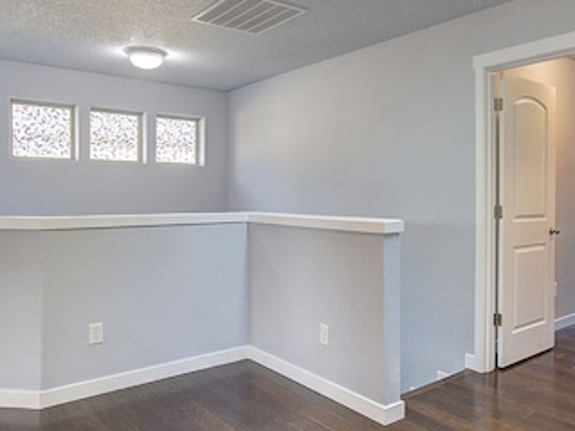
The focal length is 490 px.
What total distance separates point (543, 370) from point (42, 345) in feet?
10.7

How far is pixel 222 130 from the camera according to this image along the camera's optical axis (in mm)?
6204

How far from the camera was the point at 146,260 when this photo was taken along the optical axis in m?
3.36

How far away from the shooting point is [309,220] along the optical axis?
3116 mm

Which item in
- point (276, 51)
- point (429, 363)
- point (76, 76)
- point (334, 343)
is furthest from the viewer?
point (76, 76)

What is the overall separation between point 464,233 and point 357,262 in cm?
106

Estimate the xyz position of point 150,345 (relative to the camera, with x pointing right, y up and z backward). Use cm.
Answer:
(-88, -86, -339)

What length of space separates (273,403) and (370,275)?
0.99m

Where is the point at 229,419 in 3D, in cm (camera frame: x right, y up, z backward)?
(-30, -112, -278)

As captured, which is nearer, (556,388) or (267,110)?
(556,388)

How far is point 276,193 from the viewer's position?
543 centimetres

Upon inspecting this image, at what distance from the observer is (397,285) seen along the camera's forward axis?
268cm

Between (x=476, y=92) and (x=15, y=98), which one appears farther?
(x=15, y=98)

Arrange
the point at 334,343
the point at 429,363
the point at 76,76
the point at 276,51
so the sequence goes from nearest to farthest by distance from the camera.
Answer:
1. the point at 334,343
2. the point at 429,363
3. the point at 276,51
4. the point at 76,76

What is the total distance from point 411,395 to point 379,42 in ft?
9.03

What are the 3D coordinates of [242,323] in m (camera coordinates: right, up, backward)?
(-0.31, -0.81, -3.75)

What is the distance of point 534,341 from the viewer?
11.8 ft

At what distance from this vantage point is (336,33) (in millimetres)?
3827

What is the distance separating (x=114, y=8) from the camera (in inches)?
136

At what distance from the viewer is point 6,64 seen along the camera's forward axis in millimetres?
4912

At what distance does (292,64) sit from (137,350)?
2970 mm

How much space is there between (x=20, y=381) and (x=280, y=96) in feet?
11.4

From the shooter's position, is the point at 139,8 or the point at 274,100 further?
the point at 274,100
